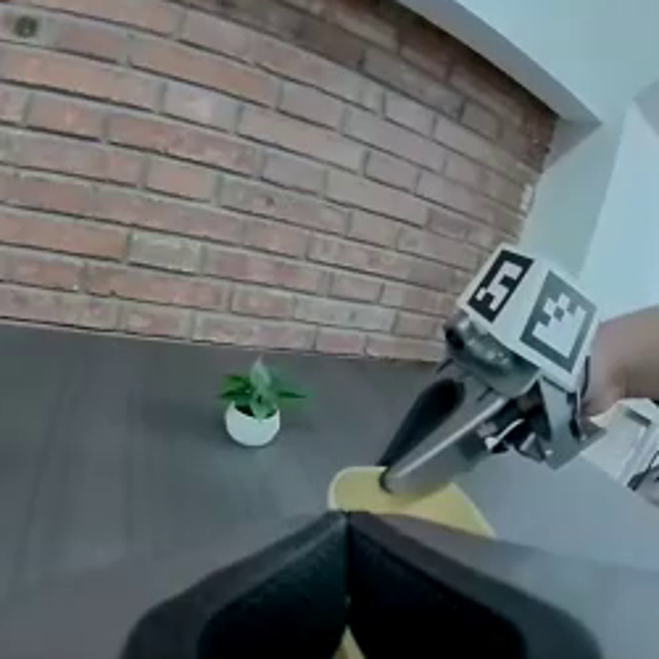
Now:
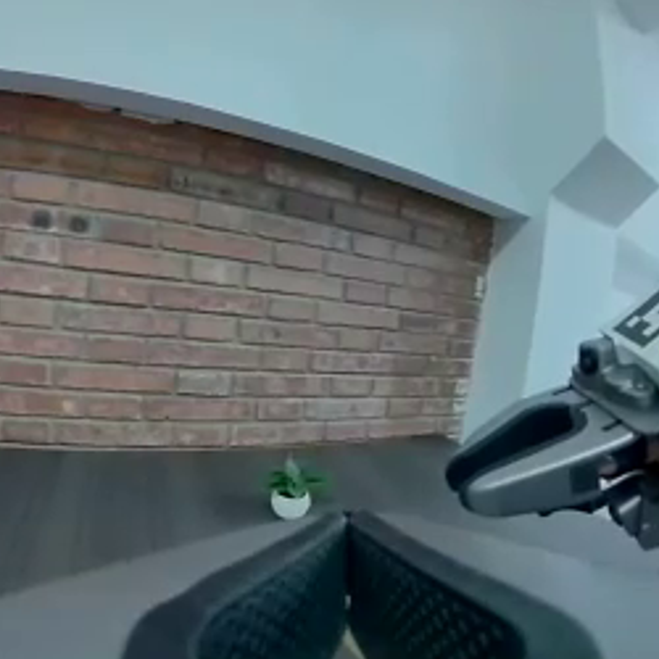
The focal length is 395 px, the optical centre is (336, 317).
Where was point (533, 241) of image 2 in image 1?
[602, 155]
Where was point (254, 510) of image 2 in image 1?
[201, 425]
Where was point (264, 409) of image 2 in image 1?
[241, 299]
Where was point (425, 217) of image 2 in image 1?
[478, 94]
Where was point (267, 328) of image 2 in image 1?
[257, 192]
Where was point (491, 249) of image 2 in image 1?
[547, 155]
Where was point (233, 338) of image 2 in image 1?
[210, 198]
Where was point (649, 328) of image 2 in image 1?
moved
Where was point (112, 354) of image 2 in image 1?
[48, 200]
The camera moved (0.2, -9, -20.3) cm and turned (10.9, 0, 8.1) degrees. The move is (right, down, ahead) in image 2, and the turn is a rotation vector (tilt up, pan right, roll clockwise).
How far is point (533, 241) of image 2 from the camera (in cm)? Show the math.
In image 1: (602, 155)
Lens distortion: too large to triangulate
Depth by eye: about 102.0 cm
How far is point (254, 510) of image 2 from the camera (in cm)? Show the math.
In image 1: (201, 425)
Lens distortion: too large to triangulate
Depth by eye: about 62.7 cm
